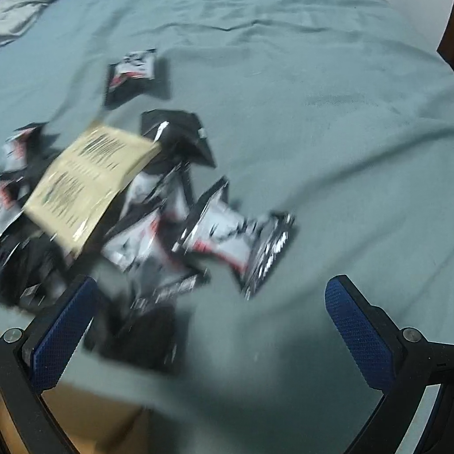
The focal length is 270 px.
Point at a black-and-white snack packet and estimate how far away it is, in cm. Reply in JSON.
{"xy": [250, 245], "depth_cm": 15.7}
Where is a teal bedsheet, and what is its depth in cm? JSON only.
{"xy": [326, 111], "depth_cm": 22.1}
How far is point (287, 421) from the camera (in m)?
0.126
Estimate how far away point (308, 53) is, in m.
0.260
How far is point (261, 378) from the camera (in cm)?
14.2
